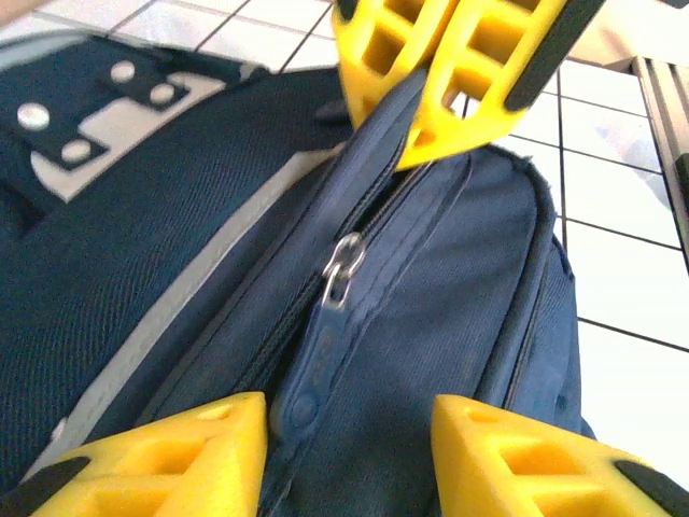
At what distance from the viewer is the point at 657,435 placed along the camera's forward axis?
0.257 metres

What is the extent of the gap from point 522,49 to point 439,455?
8.8cm

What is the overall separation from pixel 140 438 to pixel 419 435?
0.061m

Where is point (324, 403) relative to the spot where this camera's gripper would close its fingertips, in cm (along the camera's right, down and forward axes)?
(-0.6, -0.1, 0.4)

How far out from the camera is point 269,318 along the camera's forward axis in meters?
0.095

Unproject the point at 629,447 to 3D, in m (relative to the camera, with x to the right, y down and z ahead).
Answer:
(0.171, 0.111, 0.251)

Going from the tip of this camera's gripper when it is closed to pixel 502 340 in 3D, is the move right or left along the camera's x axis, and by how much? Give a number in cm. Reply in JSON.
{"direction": "right", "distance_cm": 4.1}

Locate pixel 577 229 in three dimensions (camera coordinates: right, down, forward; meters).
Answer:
(0.197, -0.026, 0.355)

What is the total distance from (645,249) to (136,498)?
40.6cm

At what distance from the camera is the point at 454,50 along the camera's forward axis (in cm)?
9.7

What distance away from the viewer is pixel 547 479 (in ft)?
0.197

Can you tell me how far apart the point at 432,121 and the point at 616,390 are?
255 millimetres

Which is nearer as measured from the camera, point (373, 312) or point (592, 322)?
point (373, 312)

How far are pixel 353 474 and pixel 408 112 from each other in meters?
0.085

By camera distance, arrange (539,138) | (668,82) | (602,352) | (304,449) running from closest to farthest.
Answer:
(304,449) → (602,352) → (539,138) → (668,82)

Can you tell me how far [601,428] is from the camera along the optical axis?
25.6 centimetres

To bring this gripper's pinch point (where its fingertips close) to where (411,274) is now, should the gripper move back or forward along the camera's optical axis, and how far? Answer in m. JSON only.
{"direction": "forward", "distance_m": 0.028}

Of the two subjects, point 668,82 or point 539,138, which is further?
point 668,82

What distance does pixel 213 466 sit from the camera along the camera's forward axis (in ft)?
0.203

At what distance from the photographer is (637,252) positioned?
34.6 cm

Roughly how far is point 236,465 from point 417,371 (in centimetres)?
5.4

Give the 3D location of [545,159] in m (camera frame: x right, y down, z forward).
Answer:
(0.195, -0.097, 0.408)

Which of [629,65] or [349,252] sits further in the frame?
[629,65]

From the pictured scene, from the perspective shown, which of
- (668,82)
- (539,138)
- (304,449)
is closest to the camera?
(304,449)

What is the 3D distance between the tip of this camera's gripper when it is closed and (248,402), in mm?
23

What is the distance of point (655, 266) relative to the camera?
1.112 ft

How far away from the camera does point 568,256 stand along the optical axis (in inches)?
13.25
